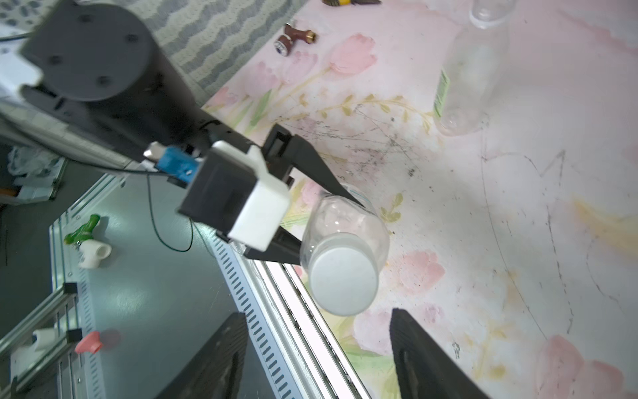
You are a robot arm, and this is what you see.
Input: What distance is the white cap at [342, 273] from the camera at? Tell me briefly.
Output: 12.0cm from the camera.
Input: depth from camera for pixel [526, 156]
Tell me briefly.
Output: Depth: 34.7cm.
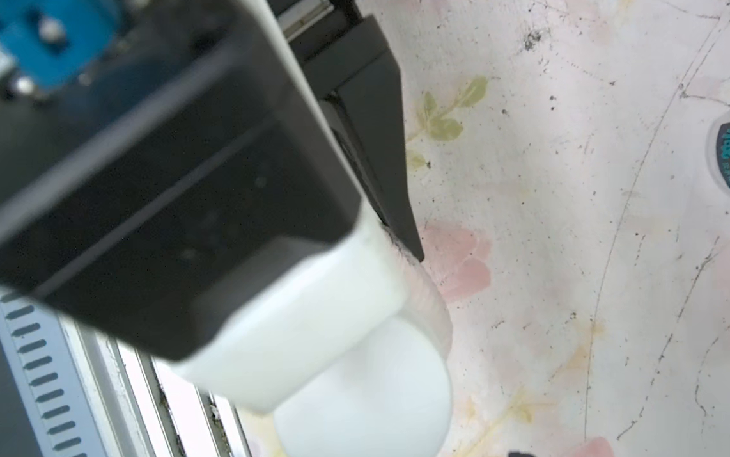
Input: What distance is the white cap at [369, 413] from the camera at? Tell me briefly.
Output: 8.4cm from the camera.
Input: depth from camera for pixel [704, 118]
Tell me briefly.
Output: Depth: 29.6cm.
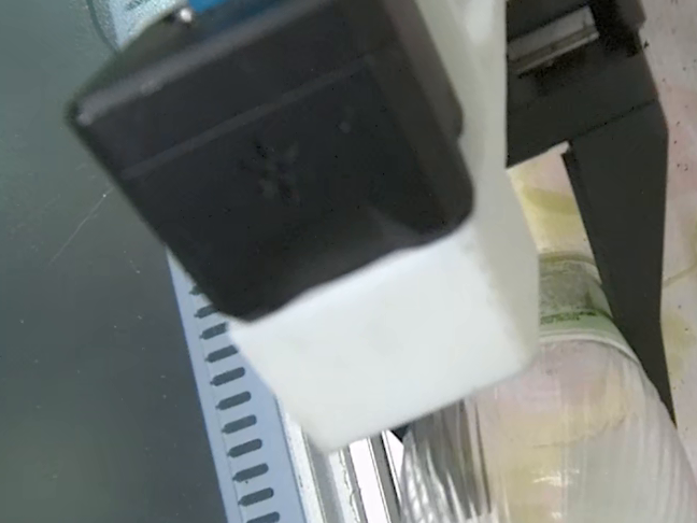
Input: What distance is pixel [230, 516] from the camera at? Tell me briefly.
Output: 37.2cm from the camera.
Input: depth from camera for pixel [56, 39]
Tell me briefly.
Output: Depth: 45.0cm.
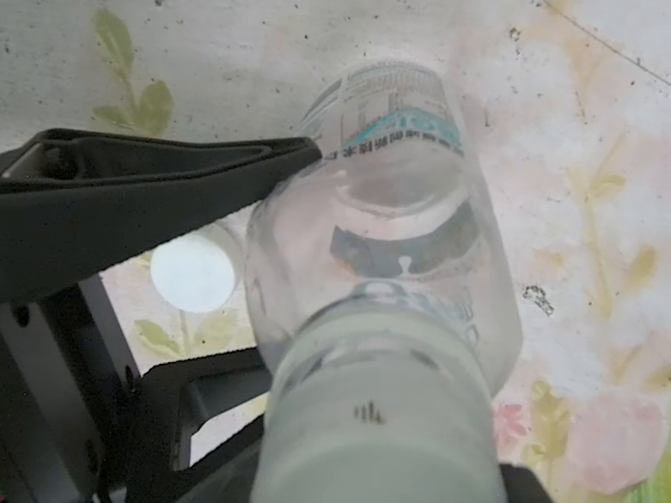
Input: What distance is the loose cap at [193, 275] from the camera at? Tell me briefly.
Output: 26.9cm from the camera.
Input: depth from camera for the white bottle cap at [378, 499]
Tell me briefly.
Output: Depth: 8.7cm.
